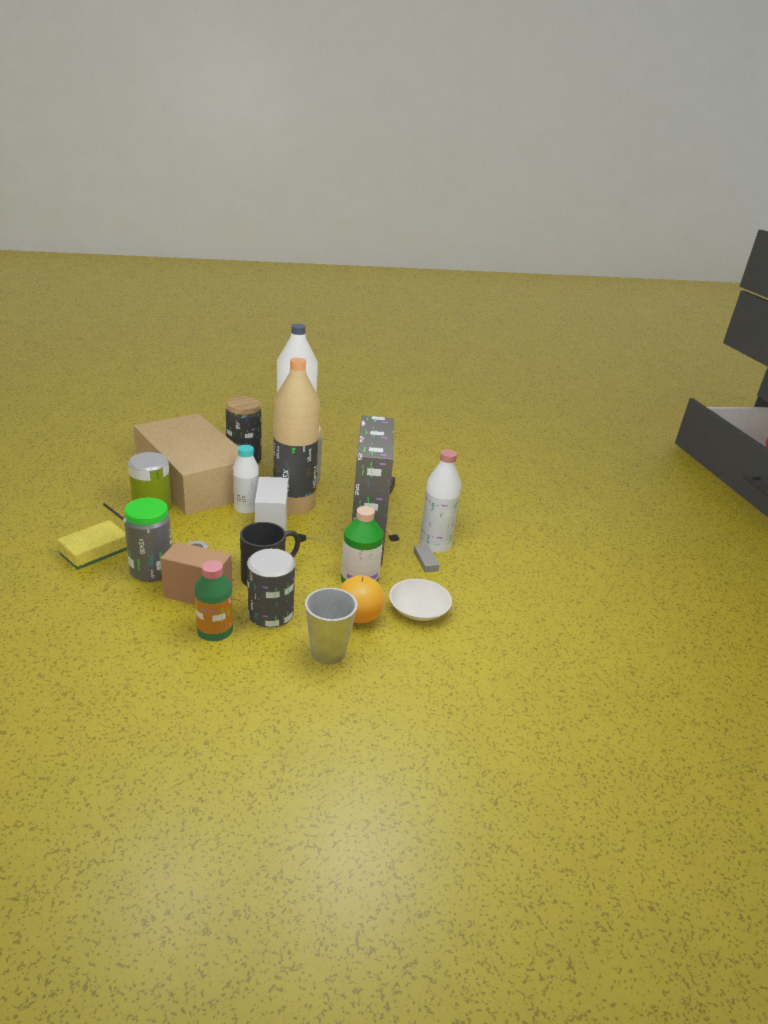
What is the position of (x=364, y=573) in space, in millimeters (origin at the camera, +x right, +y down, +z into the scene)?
(-34, 106, 1226)

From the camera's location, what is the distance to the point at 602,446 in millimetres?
1870

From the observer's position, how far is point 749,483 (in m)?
1.65

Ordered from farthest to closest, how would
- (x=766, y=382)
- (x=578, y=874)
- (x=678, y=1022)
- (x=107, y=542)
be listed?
1. (x=766, y=382)
2. (x=107, y=542)
3. (x=578, y=874)
4. (x=678, y=1022)

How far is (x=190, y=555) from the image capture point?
1151mm

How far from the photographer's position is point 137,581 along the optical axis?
3.976ft

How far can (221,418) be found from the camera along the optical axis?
180.9 centimetres

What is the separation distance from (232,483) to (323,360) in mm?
926

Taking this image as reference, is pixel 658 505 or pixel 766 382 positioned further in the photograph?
pixel 766 382

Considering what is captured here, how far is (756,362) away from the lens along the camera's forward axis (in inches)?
104.62

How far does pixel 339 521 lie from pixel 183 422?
42.9cm

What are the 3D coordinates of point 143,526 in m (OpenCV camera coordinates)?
(-0.391, 0.024, 1.154)

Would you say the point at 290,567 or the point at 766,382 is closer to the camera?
the point at 290,567

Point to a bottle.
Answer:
(213,603)

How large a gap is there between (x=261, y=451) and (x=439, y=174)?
7.590ft

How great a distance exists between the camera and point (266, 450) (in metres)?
1.68

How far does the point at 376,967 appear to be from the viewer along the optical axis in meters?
0.71

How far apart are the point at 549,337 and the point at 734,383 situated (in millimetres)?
671
